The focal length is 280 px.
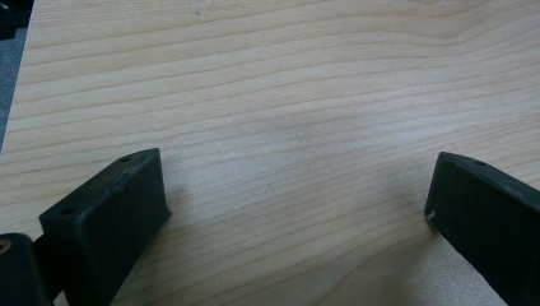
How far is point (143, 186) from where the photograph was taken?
0.074 meters

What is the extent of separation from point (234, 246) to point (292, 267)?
2.0 cm

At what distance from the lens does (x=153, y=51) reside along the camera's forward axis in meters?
0.130

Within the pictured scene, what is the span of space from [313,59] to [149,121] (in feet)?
0.255

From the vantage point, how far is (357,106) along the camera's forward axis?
117 millimetres

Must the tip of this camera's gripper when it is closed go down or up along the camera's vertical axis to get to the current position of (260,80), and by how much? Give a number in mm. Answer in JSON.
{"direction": "up", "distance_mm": 39}

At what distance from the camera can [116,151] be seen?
0.354ft

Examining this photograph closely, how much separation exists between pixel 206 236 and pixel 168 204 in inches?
0.73

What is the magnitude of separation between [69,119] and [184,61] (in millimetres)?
54

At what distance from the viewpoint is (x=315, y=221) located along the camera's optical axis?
0.097m

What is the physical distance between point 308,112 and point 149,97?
6.8 cm

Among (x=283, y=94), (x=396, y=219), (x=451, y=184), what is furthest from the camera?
(x=283, y=94)

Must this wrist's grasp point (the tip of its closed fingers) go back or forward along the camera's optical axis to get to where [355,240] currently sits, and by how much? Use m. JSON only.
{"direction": "back", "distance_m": 0.019}

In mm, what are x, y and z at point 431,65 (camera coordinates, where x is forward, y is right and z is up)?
(127, 74, 40)

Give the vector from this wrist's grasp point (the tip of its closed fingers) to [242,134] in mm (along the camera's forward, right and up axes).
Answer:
(-2, -21, 15)

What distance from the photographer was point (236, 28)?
13.6 cm

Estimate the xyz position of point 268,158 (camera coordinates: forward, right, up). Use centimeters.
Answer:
(10.7, -0.1, -0.2)

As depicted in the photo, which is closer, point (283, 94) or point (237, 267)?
point (237, 267)

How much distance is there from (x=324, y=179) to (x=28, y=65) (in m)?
0.141

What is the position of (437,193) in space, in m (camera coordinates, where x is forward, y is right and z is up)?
(0.083, 0.050, -0.012)

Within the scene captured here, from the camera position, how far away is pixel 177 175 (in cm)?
10.4

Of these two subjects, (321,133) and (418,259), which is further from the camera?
(321,133)

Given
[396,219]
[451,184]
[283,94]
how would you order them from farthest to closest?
[283,94]
[396,219]
[451,184]

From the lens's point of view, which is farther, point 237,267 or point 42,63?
point 42,63

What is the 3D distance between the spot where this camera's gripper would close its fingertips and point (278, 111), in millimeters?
26

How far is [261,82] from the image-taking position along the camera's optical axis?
0.402 ft

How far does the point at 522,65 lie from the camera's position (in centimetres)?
12.7
